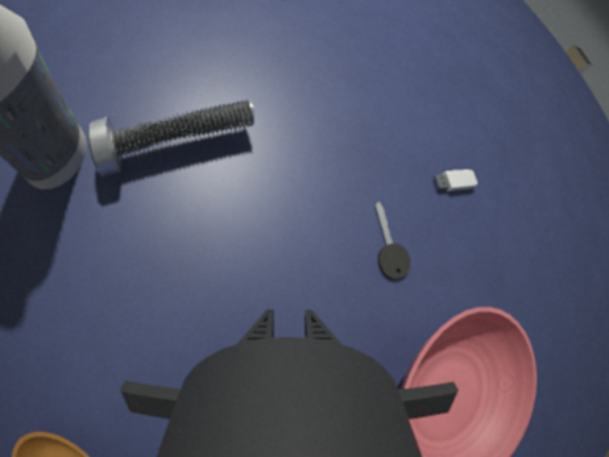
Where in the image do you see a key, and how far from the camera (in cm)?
(390, 252), 22.4 cm

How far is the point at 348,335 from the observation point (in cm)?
20.3

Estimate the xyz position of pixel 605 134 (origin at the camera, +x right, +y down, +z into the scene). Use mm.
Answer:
(661, -199, 456)

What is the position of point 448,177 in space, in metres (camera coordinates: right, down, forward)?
(0.124, -0.044, 0.254)

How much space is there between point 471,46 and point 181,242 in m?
0.44

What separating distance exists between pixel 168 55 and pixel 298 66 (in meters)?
0.12

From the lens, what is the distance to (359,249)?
222 millimetres

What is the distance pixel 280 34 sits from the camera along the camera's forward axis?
26.6 centimetres

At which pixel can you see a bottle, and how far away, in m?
(0, 79), 0.086 m

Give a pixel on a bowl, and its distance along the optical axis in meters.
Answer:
[481, 402], 0.207 meters

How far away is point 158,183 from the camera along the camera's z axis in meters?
0.20

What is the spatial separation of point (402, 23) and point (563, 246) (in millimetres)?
335

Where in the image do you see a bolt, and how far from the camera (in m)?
(148, 133), 0.180 m

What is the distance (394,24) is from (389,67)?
0.300 feet

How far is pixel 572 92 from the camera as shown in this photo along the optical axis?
449mm

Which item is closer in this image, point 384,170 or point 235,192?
point 235,192

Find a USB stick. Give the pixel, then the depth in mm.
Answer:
[455,181], 254 mm

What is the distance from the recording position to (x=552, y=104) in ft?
1.28

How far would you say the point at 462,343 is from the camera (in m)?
0.21

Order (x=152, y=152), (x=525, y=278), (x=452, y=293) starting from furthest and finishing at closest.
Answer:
(x=525, y=278), (x=452, y=293), (x=152, y=152)

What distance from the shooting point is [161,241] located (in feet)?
0.62

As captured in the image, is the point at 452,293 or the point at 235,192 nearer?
the point at 235,192
